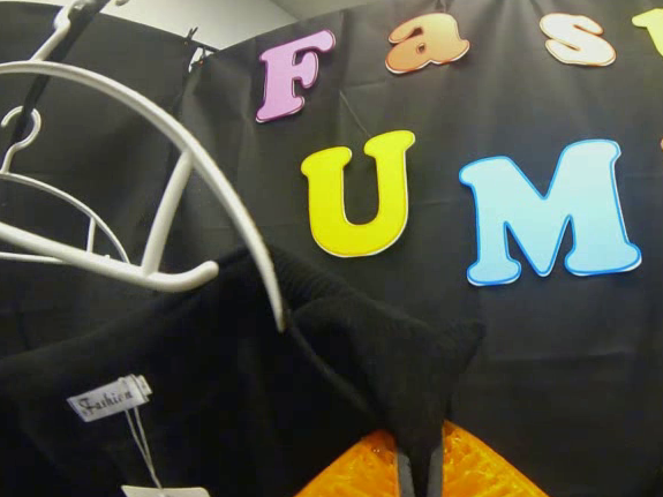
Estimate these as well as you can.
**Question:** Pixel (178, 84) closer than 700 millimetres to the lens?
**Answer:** No.

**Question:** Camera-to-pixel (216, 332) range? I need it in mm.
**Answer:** It's about 173 millimetres away.

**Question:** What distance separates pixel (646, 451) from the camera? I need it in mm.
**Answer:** 432 millimetres from the camera.

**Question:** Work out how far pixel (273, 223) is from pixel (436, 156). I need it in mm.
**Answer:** Roughly 444 millimetres.

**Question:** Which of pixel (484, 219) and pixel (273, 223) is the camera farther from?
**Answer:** Pixel (273, 223) is farther.

